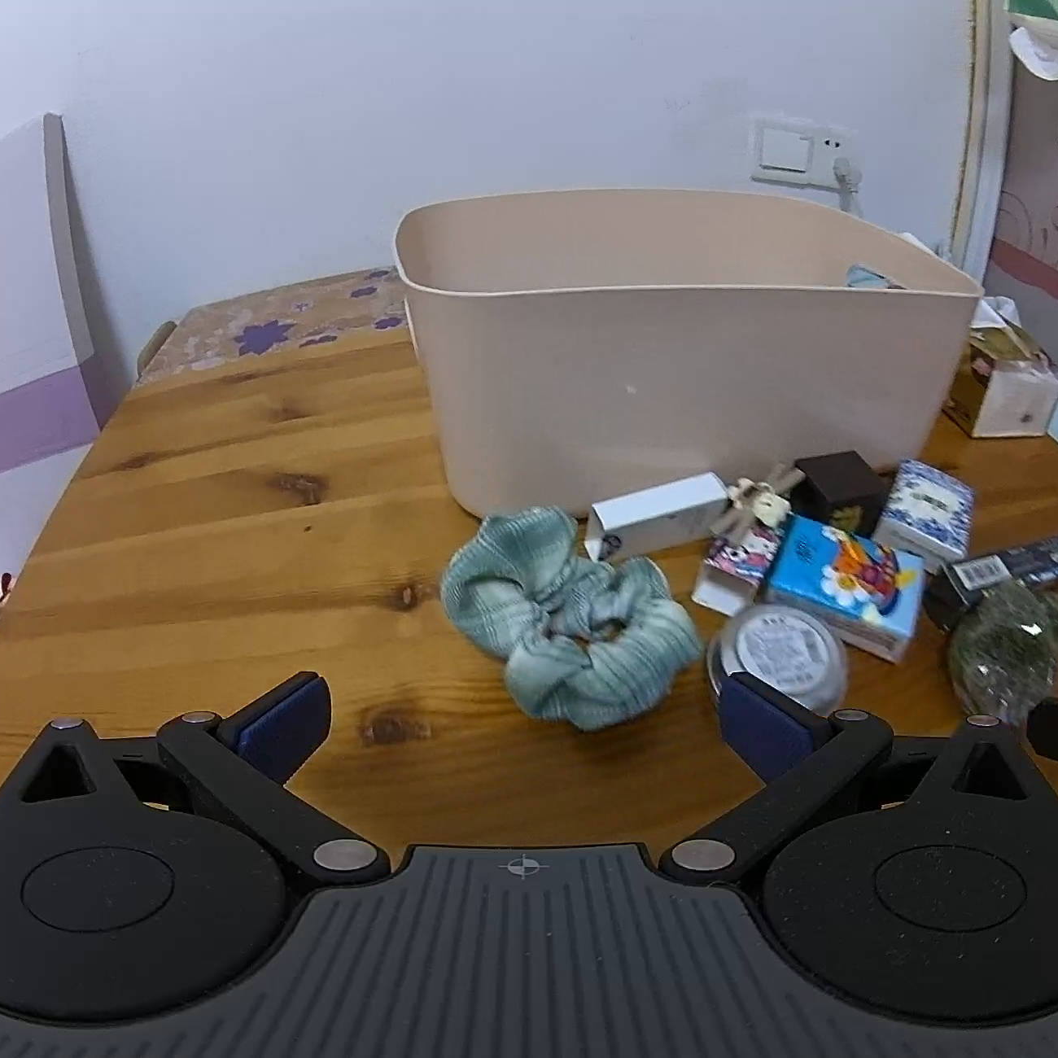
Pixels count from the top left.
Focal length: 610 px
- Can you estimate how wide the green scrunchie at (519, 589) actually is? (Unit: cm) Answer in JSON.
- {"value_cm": 8.5}
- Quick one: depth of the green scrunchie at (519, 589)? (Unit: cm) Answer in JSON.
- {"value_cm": 21.1}
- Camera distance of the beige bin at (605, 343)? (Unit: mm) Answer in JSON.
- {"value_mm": 210}
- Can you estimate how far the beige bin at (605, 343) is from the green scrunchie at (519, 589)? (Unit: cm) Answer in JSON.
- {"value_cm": 9.3}
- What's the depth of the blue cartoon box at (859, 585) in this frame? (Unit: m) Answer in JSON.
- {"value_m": 0.217}
